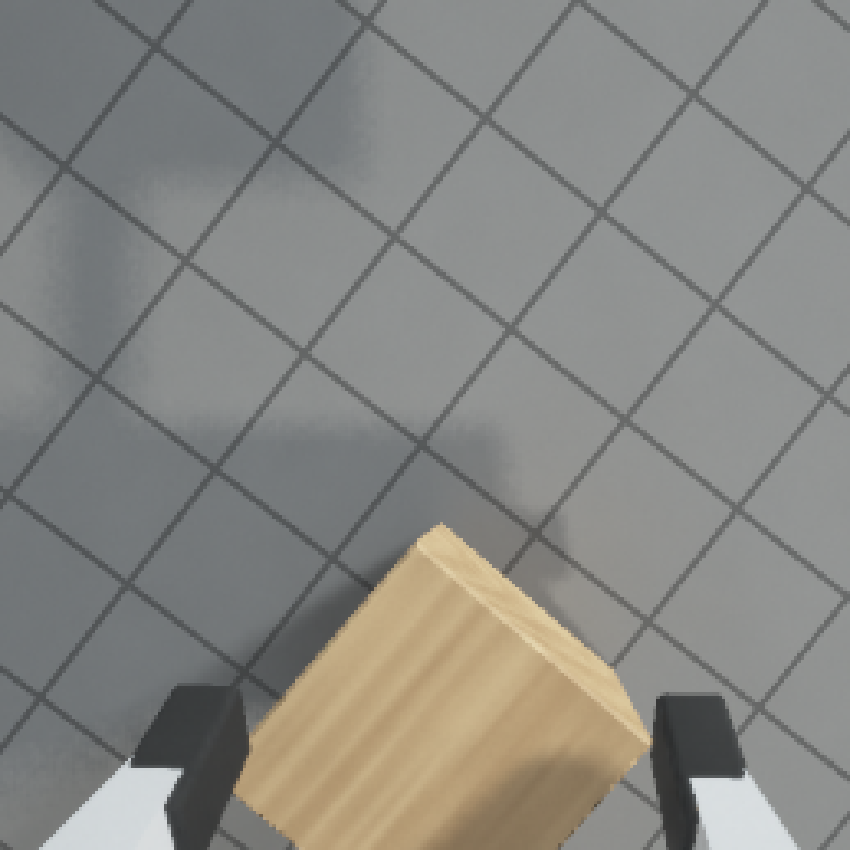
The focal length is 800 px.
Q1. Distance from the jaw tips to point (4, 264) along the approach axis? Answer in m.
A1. 0.081 m.

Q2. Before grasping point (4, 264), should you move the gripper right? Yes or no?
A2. No.

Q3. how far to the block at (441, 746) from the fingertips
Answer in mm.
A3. 9 mm.

